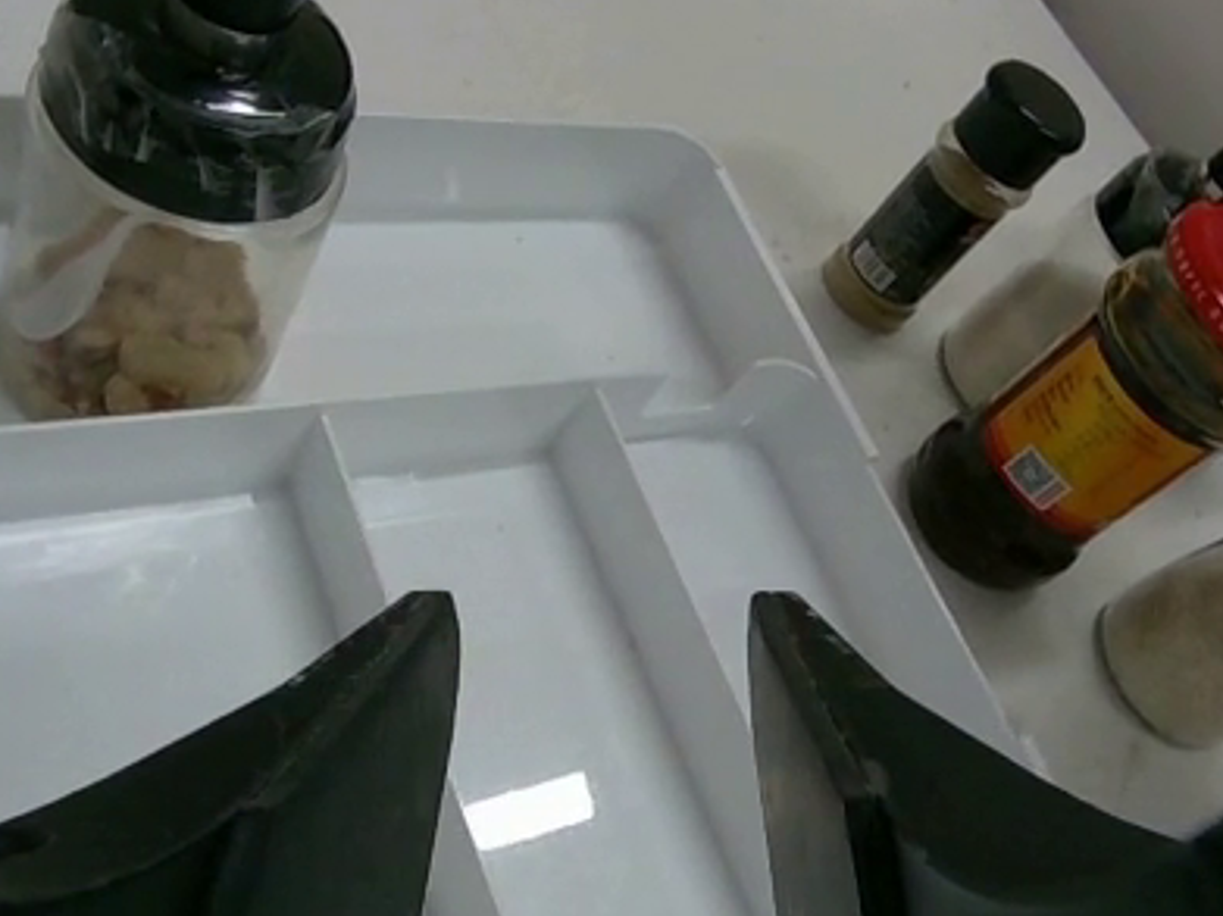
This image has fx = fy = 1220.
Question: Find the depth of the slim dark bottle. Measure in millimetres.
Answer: 437

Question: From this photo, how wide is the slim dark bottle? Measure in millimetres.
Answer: 35

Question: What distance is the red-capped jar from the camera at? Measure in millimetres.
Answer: 356

